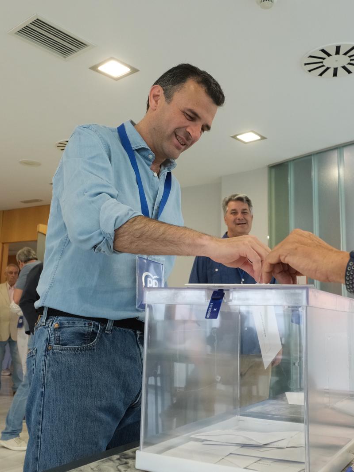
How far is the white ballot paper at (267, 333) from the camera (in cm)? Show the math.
Opposite edges: (263, 306), (274, 364)
Actual span ≈ 9.1 cm
Apparent span = √((274 - 263)² + (364 - 306)²) = 59 px
Focal length ≈ 480 px
Depth = focal length · actual span / apparent span = 480 · 9.1 / 59 = 74.0 cm
